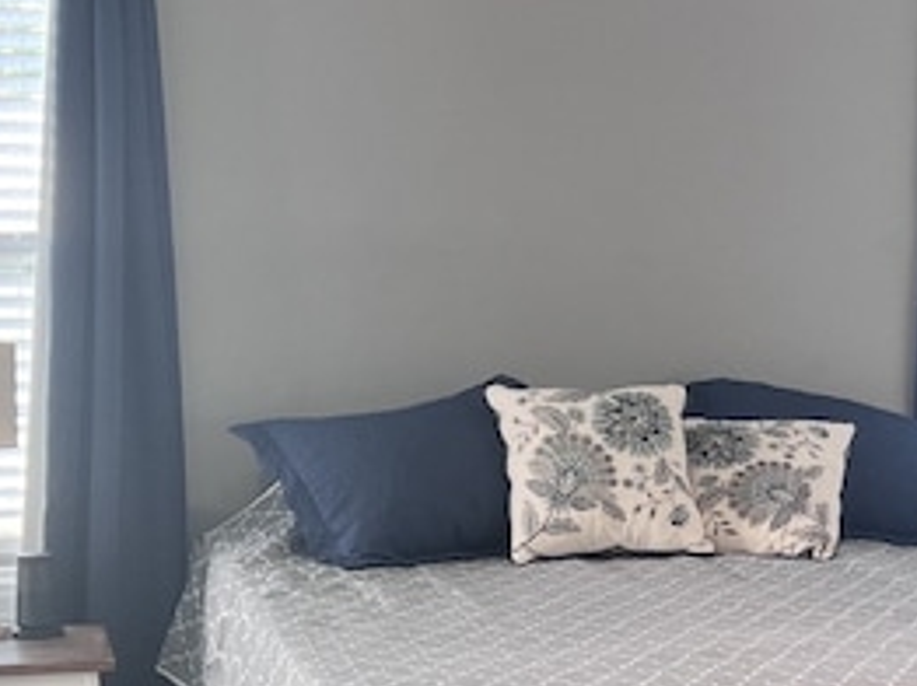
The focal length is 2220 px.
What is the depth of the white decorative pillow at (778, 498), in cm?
461.7
